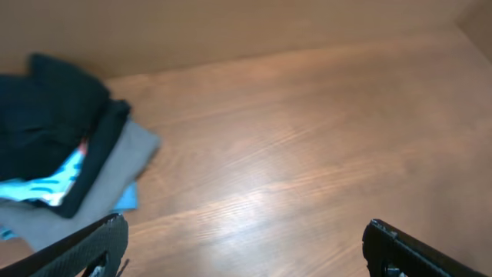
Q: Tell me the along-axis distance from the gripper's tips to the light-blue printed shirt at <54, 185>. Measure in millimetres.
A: 252 millimetres.
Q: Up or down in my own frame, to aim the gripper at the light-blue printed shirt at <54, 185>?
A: Move down.
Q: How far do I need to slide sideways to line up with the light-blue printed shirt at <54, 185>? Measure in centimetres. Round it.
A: Looks like 31 centimetres left.
